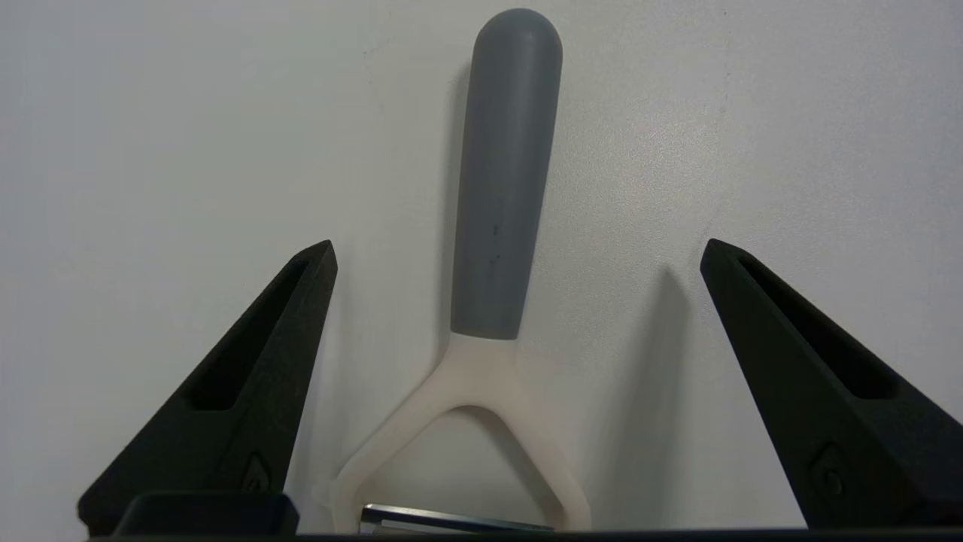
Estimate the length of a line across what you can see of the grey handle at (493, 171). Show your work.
True span ≈ 2.2 cm
Opposite edges: (461, 168), (544, 178)
Span in pixels = √((544 - 461)² + (178 - 168)²) = 84 px
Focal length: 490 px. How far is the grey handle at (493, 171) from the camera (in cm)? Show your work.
Distance from the camera = focal length × true span / span in pixels = 490 × 2.2 / 84 = 12.8 cm
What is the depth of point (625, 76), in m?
0.147
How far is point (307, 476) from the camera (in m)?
0.137
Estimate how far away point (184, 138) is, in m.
0.144
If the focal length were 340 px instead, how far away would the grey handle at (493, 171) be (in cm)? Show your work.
Distance from the camera = focal length × true span / span in pixels = 340 × 2.2 / 84 = 8.9 cm
